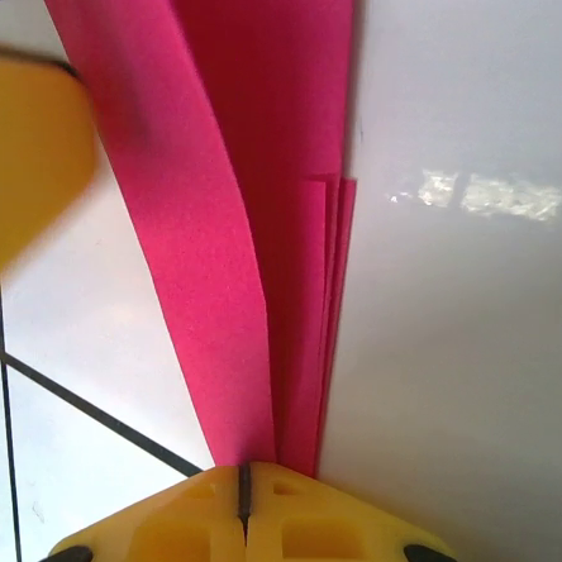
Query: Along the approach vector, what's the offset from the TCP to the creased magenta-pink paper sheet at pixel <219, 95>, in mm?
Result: 14 millimeters
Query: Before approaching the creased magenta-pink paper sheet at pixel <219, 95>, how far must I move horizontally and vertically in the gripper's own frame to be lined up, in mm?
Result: left by 4 millimeters, up by 68 millimeters
